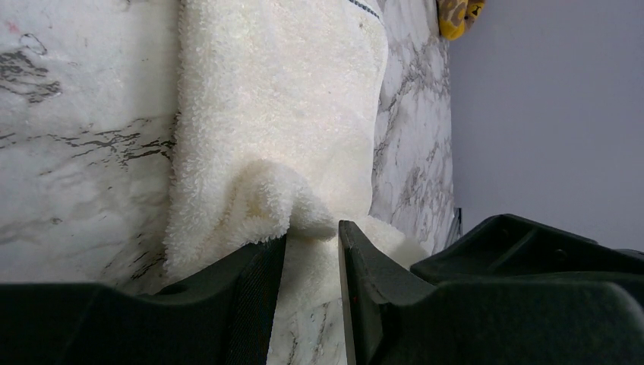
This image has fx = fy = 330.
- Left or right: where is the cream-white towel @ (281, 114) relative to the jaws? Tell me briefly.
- That's left.
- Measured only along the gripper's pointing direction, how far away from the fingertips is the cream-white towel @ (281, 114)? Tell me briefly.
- Around 1.4 inches forward.
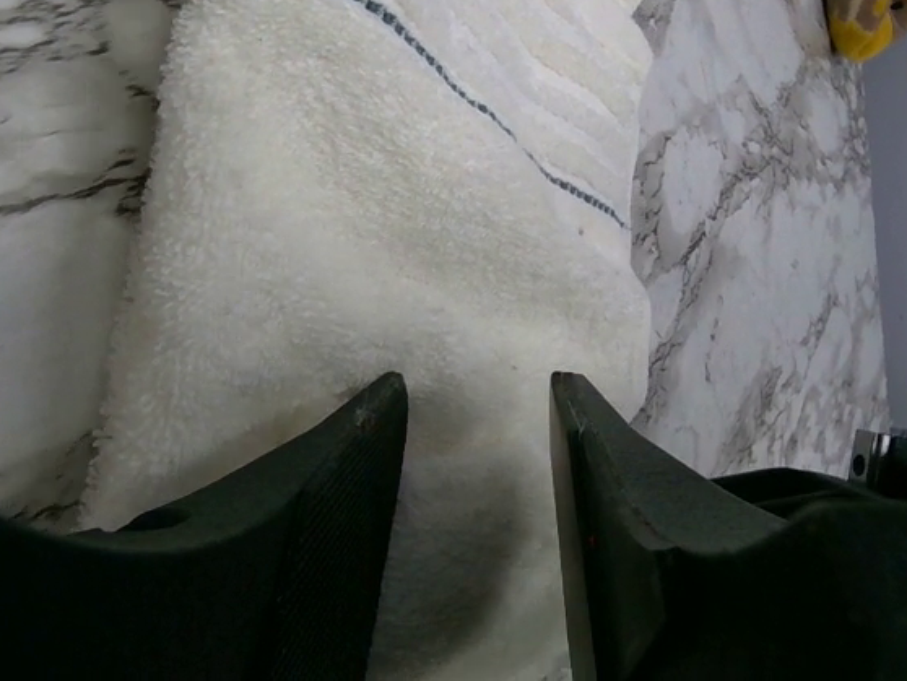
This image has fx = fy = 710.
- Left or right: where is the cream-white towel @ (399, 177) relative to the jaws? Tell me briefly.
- That's left.
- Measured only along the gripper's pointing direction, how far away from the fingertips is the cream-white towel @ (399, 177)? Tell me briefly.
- Around 1.3 inches forward.
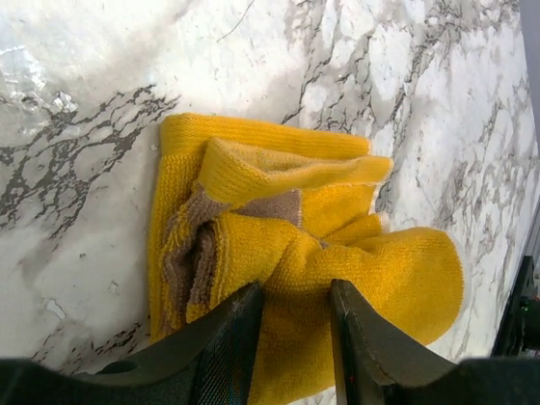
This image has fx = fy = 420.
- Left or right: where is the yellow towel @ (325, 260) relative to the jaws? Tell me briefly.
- That's right.
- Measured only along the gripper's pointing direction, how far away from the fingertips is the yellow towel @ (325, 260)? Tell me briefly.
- Around 0.3 inches forward.
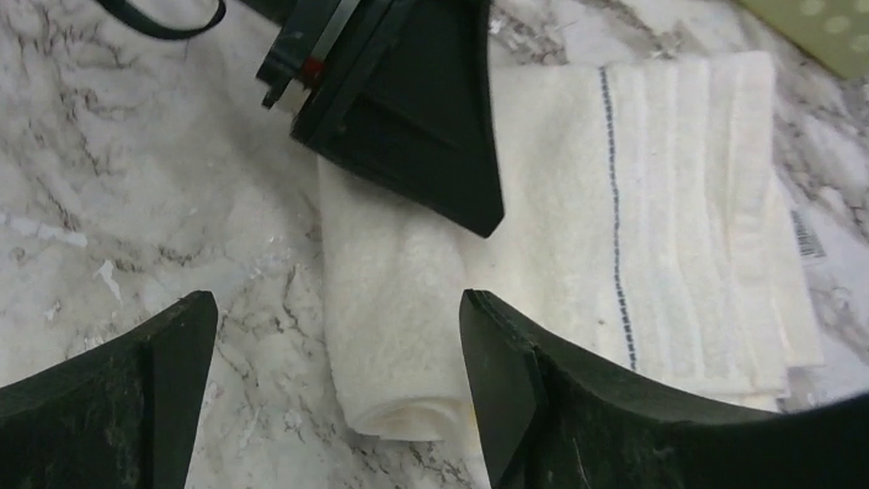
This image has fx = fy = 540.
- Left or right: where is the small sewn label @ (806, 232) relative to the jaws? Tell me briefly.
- That's right.
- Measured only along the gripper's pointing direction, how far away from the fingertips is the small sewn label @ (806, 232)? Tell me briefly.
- Around 3.2 inches forward.
